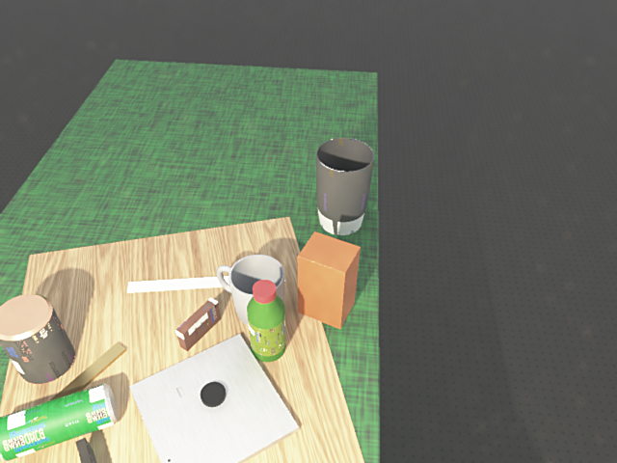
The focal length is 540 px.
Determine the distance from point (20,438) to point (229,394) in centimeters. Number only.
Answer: 25.0
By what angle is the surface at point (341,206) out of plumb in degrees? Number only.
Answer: 3
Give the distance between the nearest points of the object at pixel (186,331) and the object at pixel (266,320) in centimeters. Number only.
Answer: 6.4
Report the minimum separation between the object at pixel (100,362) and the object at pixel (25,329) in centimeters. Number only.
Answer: 1.8
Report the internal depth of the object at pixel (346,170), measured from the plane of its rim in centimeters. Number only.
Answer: 14.1
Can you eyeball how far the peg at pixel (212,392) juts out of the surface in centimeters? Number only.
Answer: 0.7
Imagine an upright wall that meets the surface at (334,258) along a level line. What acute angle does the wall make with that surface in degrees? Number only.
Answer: 90
